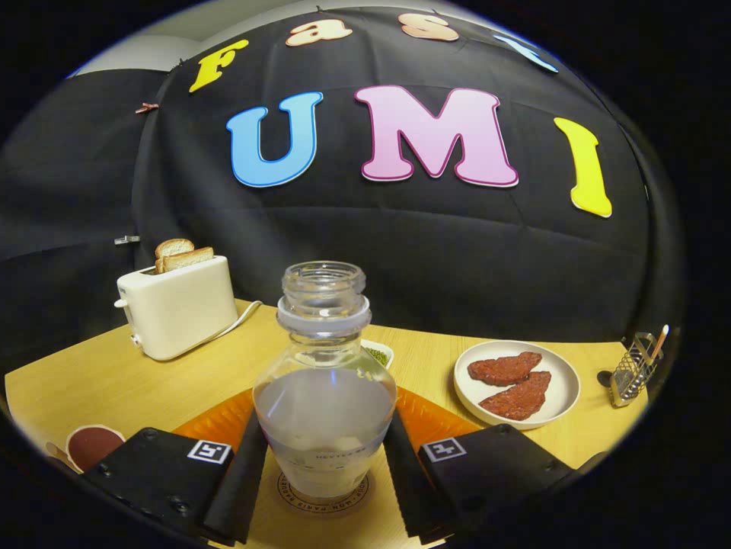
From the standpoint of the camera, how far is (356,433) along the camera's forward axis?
80 mm

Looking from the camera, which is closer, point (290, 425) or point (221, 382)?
point (290, 425)

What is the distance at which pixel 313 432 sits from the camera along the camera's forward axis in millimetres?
77

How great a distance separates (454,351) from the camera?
13.61 inches

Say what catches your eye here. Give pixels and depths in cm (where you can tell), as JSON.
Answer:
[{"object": "cup", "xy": [92, 447]}, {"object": "toaster", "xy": [177, 305], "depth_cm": 32.2}, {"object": "table", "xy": [154, 381], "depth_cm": 24.5}, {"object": "plate", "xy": [566, 389]}, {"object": "coaster", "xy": [324, 508]}, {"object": "bottle", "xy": [324, 381], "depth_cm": 8.7}]

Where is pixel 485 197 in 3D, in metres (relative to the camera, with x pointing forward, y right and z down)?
(0.457, 0.256, -0.184)

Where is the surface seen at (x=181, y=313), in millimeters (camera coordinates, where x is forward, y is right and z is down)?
(332, -306, 74)

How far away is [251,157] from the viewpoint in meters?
0.559

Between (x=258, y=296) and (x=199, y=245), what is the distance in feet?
0.961

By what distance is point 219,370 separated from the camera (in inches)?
12.13

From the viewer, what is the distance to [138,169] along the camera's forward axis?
24.04 inches

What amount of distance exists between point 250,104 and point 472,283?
823 mm

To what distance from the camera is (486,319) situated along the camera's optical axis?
51.4 cm

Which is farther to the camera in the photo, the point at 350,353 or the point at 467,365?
the point at 467,365

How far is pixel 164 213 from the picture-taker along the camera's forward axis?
0.699 meters

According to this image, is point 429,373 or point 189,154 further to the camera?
point 189,154

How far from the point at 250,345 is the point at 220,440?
1.180 ft

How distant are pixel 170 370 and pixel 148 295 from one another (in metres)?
0.148
